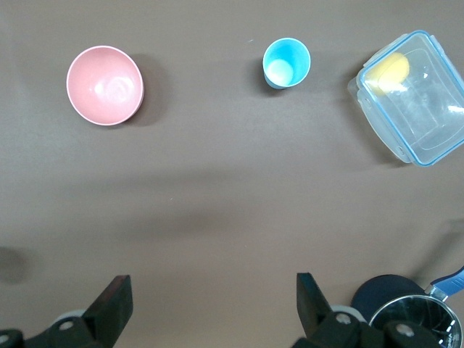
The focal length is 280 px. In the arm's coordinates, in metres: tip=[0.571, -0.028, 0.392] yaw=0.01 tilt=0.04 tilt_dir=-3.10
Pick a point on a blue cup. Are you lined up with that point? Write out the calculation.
Blue cup: at (287, 58)
Where the gripper would land: (234, 182)
Error right in the image ≈ 0.099 m
Error up in the image ≈ 0.228 m
Image right, in the arm's axes = (cos(yaw), sin(yaw)) = (cos(0.01), sin(0.01)) = (1.000, 0.010)
Image up, in the arm's axes = (-sin(yaw), cos(yaw)) = (-0.010, 1.000)
Move = error right × image right + error up × image up = 0.099 × (1.000, 0.010) + 0.228 × (-0.010, 1.000) = (0.097, 0.229) m
Target = tip + move = (0.571, -0.028) + (0.097, 0.229) = (0.668, 0.201) m
Distance to move = √(0.097² + 0.229²) = 0.249 m
Lined up (within 0.02 m)? 0.249 ≥ 0.02, so no
